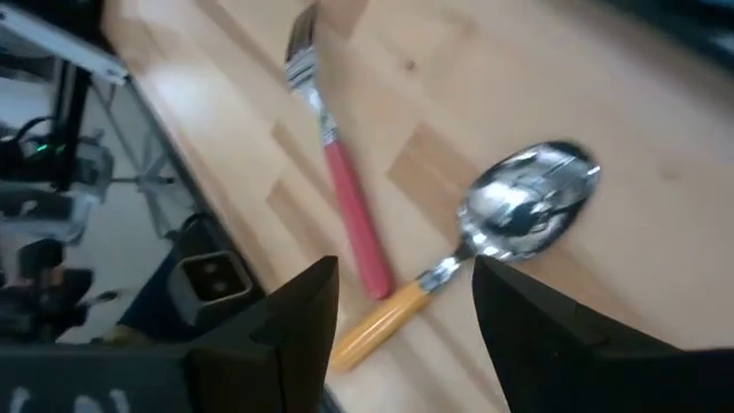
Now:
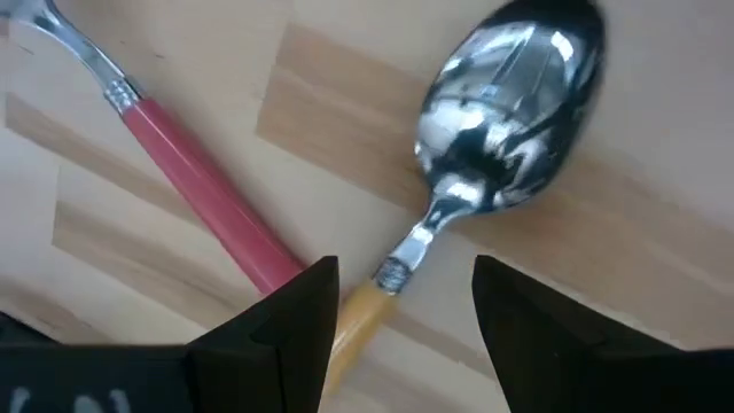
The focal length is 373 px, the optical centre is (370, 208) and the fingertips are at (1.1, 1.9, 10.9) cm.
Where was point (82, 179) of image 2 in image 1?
[294, 173]
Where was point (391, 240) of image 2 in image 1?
[434, 260]
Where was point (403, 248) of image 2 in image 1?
[439, 267]
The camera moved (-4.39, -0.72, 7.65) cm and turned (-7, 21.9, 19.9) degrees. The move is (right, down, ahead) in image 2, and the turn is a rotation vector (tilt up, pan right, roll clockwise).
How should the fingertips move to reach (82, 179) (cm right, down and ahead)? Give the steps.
Match in image 1: (294, 173)
Lens distortion: small, but the point shifts too little to triangulate reliably
Depth ≈ 15.0 cm
Right of the camera ≈ -11.8 cm
Down from the camera ≈ -1.2 cm
Offset = (right, down, depth) − fingertips = (-11.8, -1.2, 15.0) − (1.1, 1.9, 10.9) = (-12.9, -3.1, 4.1) cm
Between the fingers? no
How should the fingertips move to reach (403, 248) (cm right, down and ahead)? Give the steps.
Match in image 1: (439, 267)
Lens distortion: small
With the camera's turn undone = (439, 267) rotated by (7, -21.9, -19.9) degrees = (305, 219)
Shift in x = 305 − 403 = -98 px
Pixels from centre = 305 − 370 = -65 px
Depth = (focal length × move right − pixels from centre × move ahead) ÷ shift = (373 × (-4.39) − (-65) × 7.65) ÷ (-98) = (-1637.47 − (-497.25)) ÷ (-98) = -1140.22 ÷ (-98) = 11.6 cm
Right of the camera = (x − centre x) × depth ÷ focal length = (403 − 370) × 11.6 ÷ 373 = 1.0 cm
Down from the camera = (y − centre y) × depth ÷ focal length = (248 − 208) × 11.6 ÷ 373 = 1.2 cm
Offset = (right, down, depth) − fingertips = (1.0, 1.2, 11.6) − (1.1, 1.9, 10.9) = (-0.1, -0.7, 0.7) cm
Between the fingers? maybe
